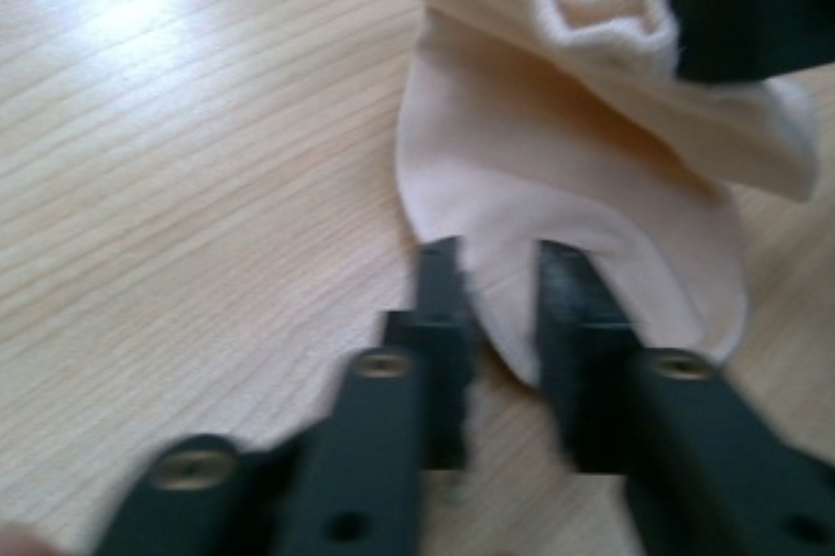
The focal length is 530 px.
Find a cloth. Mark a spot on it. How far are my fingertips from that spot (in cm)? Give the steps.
Where the fingertips would meet: at (491, 312), depth ≈ 11.4 cm
Cloth: at (569, 148), depth ≈ 12.3 cm
Ahead = object depth − fingertip depth = 12.3 − 11.4 = 0.9 cm
Right of the fingertips ≈ 1.9 cm
Down from the fingertips ≈ -3.7 cm
Straight-line distance = √(ahead² + right² + down²) = √(0.9² + 1.9² + (-3.7)²) = 4.3 cm
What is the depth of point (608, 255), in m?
0.11
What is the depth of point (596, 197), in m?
0.12
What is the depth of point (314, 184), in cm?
12.5
